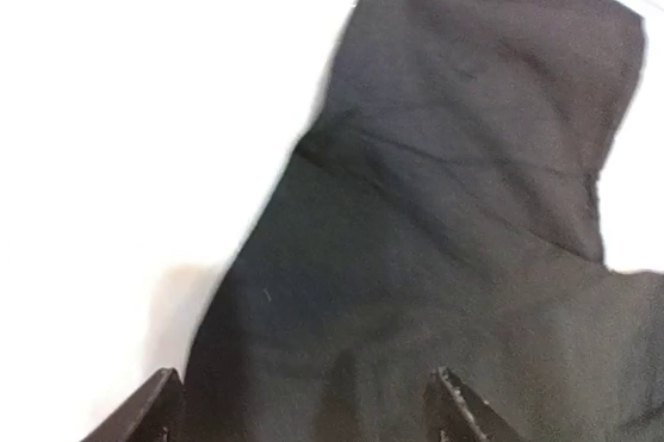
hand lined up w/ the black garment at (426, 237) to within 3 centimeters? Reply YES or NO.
NO
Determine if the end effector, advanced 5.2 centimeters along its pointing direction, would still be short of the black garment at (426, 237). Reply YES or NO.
YES
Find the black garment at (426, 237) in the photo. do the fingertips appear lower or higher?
lower
